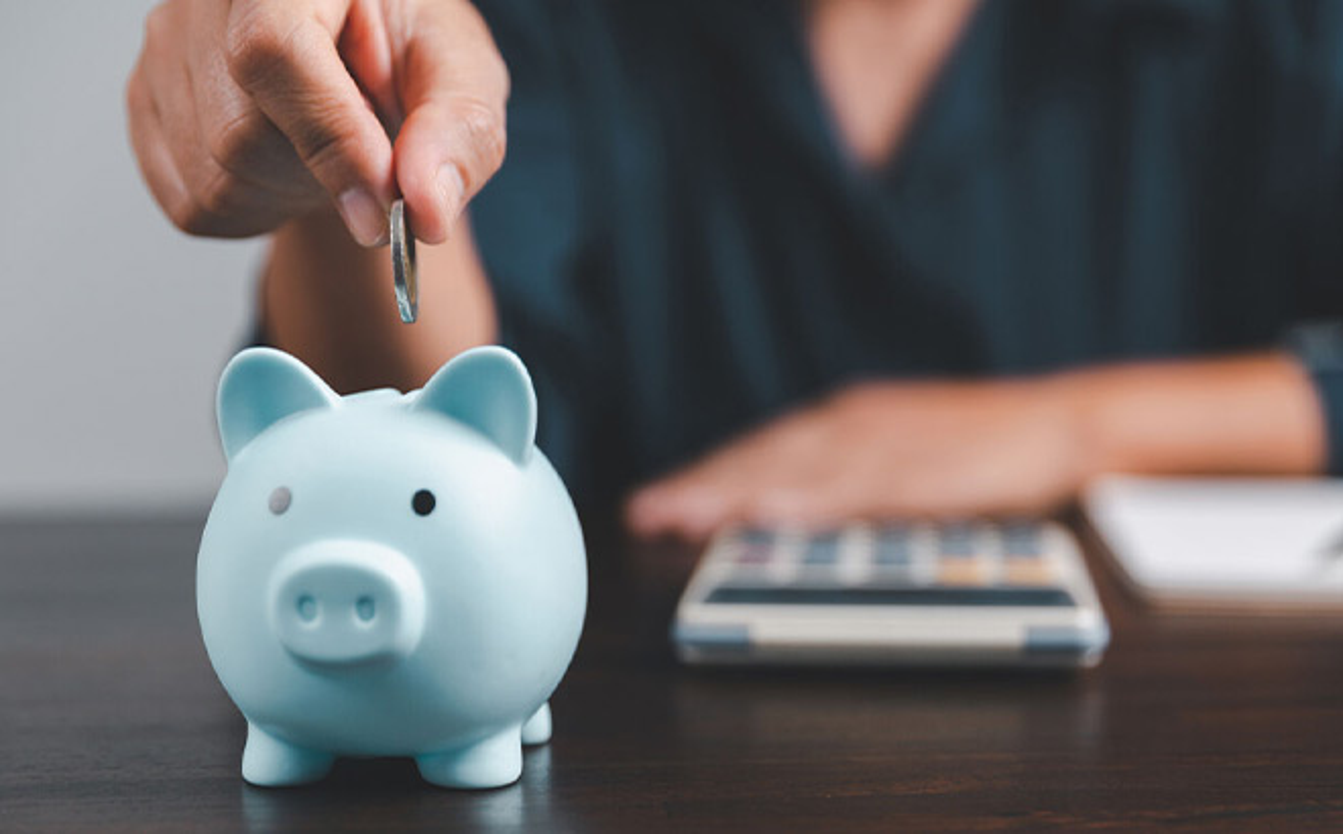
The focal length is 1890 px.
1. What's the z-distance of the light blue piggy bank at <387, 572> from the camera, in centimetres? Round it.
40 cm.
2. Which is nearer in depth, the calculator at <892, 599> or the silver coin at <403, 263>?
The silver coin.
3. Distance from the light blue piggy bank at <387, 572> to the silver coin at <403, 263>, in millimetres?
71 mm.
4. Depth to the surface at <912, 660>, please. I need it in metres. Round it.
0.49 m.
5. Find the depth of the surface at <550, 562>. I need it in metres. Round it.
0.42 m.
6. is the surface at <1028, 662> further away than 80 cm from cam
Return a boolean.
False
